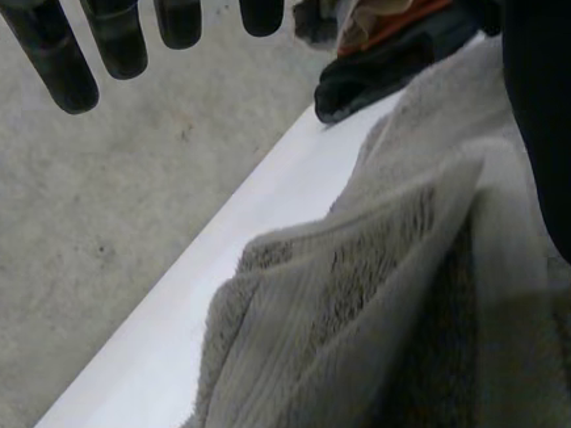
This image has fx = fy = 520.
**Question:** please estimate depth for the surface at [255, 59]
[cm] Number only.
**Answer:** 83.2

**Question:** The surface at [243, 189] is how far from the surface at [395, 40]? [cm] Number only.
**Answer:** 31.2

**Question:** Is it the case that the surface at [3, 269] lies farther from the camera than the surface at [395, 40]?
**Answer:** Yes.

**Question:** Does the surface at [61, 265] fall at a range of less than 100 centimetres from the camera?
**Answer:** Yes.

